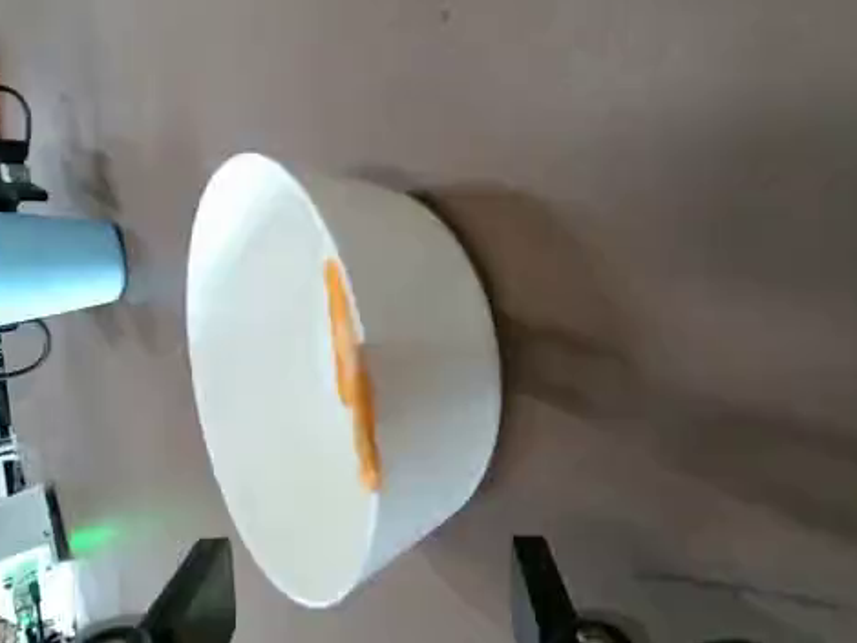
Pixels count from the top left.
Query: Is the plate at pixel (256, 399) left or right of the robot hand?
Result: left
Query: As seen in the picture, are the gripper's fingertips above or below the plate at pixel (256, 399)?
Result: below
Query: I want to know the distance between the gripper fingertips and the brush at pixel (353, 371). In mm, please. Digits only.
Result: 47
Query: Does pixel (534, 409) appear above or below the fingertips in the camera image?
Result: above
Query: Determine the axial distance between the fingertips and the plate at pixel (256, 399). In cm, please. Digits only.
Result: 8.0
